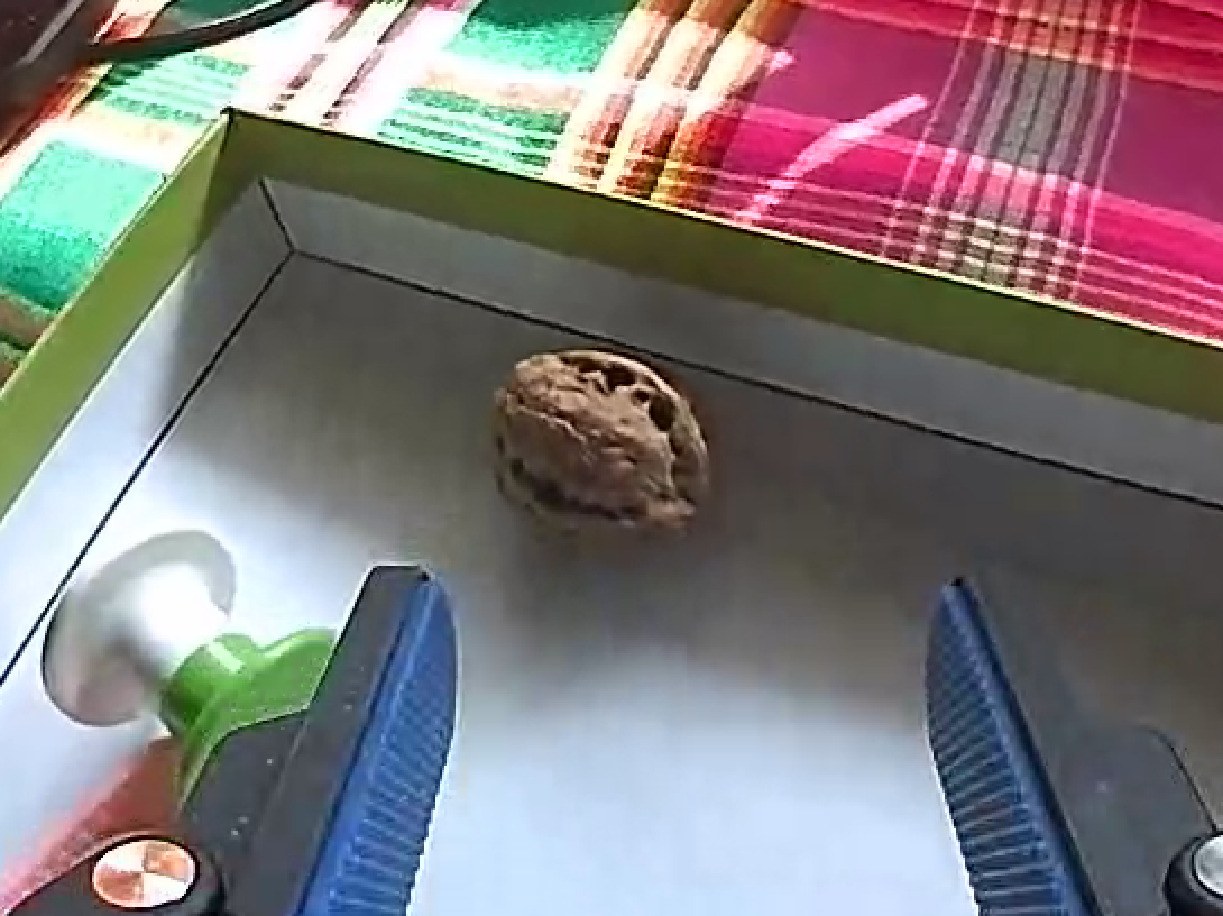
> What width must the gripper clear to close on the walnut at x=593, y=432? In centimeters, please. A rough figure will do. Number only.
3
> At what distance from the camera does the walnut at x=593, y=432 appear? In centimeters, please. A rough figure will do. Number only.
18
